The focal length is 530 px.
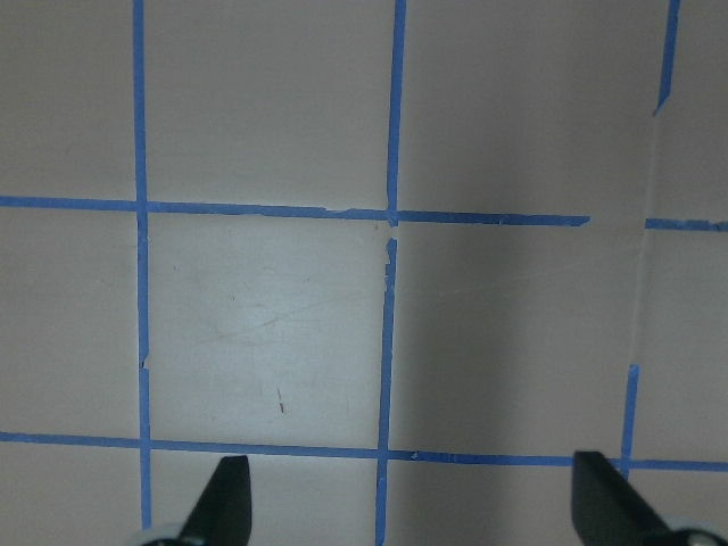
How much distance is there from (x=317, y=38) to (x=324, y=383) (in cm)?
32.4

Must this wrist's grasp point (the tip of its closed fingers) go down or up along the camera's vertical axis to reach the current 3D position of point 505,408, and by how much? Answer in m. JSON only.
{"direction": "down", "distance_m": 0.074}

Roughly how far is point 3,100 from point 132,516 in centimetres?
42.7

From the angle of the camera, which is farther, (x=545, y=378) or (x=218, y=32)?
(x=545, y=378)

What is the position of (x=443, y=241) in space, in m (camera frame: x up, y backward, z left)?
(0.032, -0.499, -0.072)

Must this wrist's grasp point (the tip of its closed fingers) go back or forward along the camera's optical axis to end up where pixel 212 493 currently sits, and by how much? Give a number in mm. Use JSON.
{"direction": "back", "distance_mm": 37}

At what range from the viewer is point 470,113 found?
483 mm

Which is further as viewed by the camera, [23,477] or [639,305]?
[23,477]

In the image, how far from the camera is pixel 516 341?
1.672 ft

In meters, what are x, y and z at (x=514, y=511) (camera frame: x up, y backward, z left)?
(-0.239, -0.533, -0.149)

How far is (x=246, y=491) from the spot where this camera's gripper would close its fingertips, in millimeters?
48

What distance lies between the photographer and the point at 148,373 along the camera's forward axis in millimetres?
522

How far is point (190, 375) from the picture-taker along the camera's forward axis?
1.711 feet

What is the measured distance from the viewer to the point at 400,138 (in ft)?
1.597

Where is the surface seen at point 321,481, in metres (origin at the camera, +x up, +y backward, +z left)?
(-0.209, -0.533, 0.046)

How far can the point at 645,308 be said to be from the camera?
1.647 feet

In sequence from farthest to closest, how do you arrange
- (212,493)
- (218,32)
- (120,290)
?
(120,290) → (218,32) → (212,493)

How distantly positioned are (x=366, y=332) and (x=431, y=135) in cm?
19.5

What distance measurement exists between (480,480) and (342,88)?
404 mm

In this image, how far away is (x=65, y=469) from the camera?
53.8cm

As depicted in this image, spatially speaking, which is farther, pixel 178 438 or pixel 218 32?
pixel 178 438

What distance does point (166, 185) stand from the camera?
1.632 feet

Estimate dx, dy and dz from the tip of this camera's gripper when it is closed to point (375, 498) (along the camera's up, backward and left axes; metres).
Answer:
(-0.169, -0.374, 0.003)

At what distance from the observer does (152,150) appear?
493 mm

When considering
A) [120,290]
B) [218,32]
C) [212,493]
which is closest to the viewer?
[212,493]

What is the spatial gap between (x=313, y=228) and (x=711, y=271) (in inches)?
14.87

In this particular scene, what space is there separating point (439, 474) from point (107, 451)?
33.7 cm
